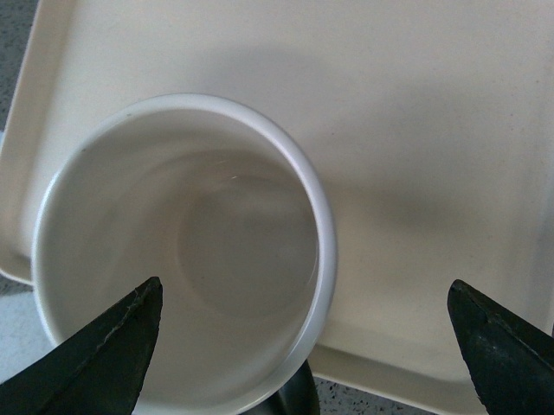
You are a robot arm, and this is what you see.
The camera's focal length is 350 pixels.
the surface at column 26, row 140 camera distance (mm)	211
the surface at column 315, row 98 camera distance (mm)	185
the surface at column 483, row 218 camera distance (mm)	164
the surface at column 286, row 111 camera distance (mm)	186
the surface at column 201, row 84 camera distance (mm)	197
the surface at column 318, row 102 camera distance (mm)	184
